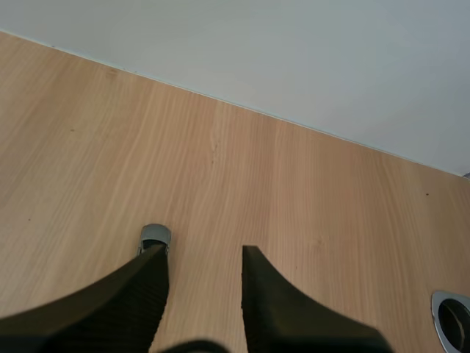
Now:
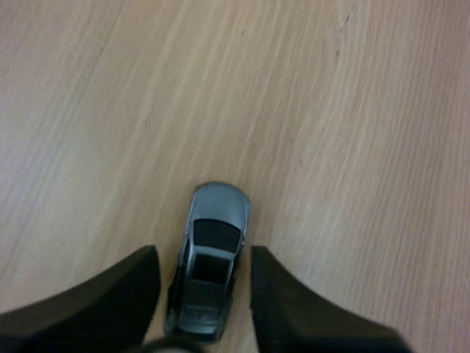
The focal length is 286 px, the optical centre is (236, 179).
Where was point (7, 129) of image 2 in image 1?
[41, 205]
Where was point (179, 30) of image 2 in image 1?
[133, 155]
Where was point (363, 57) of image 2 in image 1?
[225, 163]
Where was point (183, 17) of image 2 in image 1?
[134, 149]
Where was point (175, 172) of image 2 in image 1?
[131, 222]
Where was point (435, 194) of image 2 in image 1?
[267, 225]
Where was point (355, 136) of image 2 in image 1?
[224, 199]
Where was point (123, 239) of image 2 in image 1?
[104, 257]
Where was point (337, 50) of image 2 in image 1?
[212, 160]
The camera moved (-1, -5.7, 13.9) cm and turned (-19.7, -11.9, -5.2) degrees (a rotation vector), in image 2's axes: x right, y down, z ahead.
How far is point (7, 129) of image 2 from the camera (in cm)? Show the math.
Match in image 1: (41, 205)
Lens distortion: small
Corrected for the turn = (41, 205) rotated by (19.7, 11.9, 5.2) degrees = (116, 93)
Parallax in x = 116 − 7 = 109 px
Pixels from centre = 116 − 236 = -120 px
Depth = (focal length × move right − pixels from centre × move ahead) / parallax = (286 × (-1) − (-120) × 13.9) / 109 = (-286 − (-1668)) / 109 = 1382 / 109 = 12.7 cm
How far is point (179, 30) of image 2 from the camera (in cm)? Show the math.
Match in image 1: (133, 155)
Lens distortion: small
Corrected for the turn = (133, 155) rotated by (19.7, 11.9, 5.2) degrees = (197, 45)
Parallax in x = 197 − 179 = 18 px
Pixels from centre = 197 − 236 = -39 px
Depth = (focal length × move right − pixels from centre × move ahead) / parallax = (286 × (-1) − (-39) × 13.9) / 18 = (-286 − (-542.1)) / 18 = 256.1 / 18 = 14.2 cm
